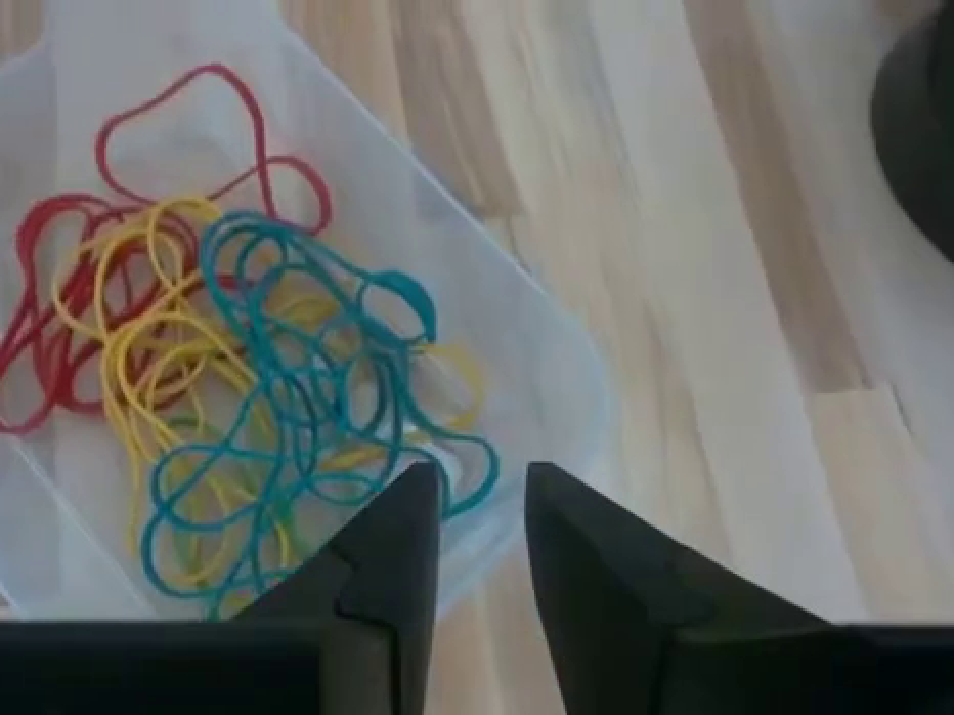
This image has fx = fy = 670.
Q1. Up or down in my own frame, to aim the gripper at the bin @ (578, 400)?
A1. To aim directly at the bin @ (578, 400), the end effector must shift, in its own frame, down.

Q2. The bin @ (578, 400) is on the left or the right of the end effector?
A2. With respect to the fingers, the bin @ (578, 400) is located on the right.

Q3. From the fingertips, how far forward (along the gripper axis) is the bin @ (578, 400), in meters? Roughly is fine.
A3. The gripper's remaining advance to be level with the bin @ (578, 400) is 0.12 meters.

